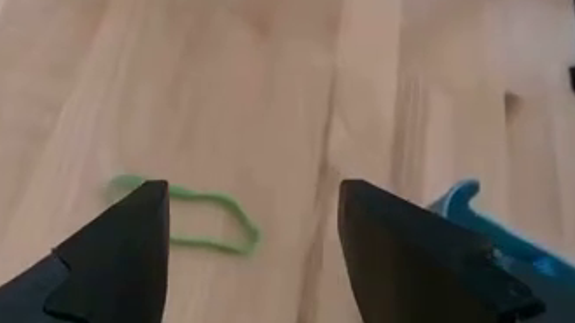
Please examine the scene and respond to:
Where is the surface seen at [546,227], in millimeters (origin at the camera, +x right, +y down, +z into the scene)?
(166, 42, 401)

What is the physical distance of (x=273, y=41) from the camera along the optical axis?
1.117ft

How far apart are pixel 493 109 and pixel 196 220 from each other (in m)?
0.250

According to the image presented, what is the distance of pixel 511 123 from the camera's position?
42.6cm

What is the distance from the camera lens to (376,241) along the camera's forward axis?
94 mm

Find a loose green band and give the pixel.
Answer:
(194, 220)

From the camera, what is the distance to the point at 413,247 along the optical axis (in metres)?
0.082

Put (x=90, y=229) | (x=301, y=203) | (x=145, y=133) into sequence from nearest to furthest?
1. (x=90, y=229)
2. (x=145, y=133)
3. (x=301, y=203)

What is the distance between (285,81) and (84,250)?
26.9cm

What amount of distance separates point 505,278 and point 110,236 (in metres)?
0.051

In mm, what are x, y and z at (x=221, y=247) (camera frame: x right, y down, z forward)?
(-33, 41, 274)

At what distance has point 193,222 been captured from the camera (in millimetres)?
271

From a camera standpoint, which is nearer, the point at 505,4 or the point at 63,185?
the point at 63,185

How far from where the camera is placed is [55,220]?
0.237 metres

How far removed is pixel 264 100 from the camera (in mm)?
320

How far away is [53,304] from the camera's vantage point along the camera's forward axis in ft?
0.195

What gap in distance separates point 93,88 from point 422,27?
0.251 m

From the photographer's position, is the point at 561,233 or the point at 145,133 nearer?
the point at 145,133
